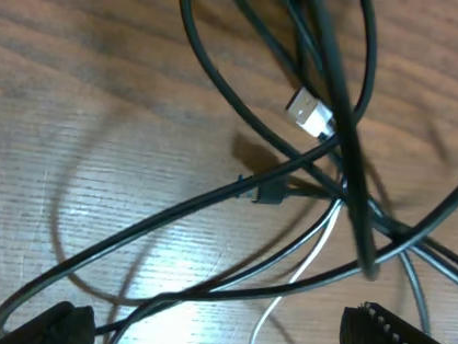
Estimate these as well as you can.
Roughly how long would you say the silver plug at (307, 112) is?
I'd guess 1.2 inches.
the silver plug at (307, 112) how wide
0.6 inches wide.
